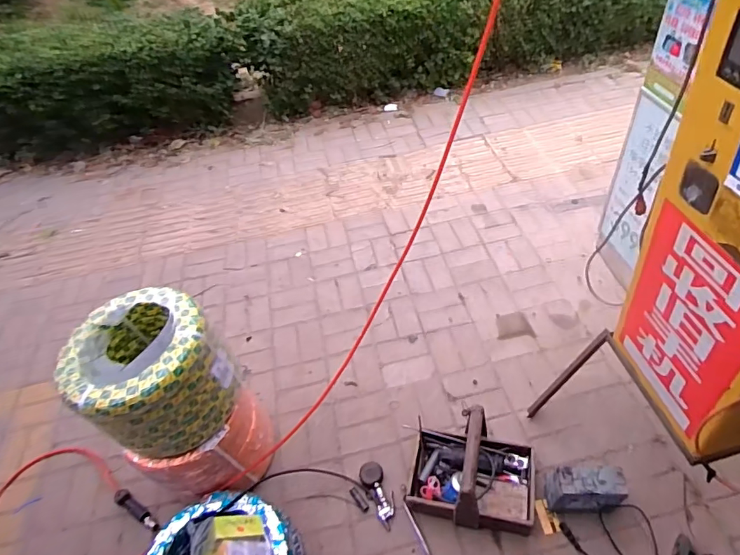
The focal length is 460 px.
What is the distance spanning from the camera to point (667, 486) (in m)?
1.326

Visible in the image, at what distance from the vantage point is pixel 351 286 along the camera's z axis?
1946 mm

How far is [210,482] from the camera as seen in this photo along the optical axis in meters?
1.268

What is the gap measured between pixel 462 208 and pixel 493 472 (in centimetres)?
132.5

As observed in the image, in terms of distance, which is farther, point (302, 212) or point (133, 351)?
point (302, 212)

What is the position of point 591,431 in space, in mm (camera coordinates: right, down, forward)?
(698, 486, 1444)

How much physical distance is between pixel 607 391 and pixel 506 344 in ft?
1.232

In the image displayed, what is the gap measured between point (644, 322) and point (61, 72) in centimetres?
267.2

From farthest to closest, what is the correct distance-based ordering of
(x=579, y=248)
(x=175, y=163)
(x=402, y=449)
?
(x=175, y=163) → (x=579, y=248) → (x=402, y=449)

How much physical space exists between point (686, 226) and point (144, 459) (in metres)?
1.339

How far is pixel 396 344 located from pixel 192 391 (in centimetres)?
84.5

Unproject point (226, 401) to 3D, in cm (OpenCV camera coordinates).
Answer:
(-37.2, 32.0, 122.3)

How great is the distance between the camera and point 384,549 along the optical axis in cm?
127.5

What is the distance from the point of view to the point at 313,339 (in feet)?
5.855

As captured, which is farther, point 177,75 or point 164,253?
point 177,75

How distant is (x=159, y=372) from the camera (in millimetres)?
1041

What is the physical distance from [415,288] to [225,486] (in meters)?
1.021

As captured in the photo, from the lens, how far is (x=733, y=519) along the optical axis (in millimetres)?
1266

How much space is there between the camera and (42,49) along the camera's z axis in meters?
2.274

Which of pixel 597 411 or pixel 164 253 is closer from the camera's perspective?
pixel 597 411

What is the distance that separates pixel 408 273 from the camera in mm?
1999

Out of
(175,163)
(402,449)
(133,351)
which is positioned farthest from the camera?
(175,163)

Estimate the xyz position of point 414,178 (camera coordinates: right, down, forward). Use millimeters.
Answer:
(240, -535, 2476)
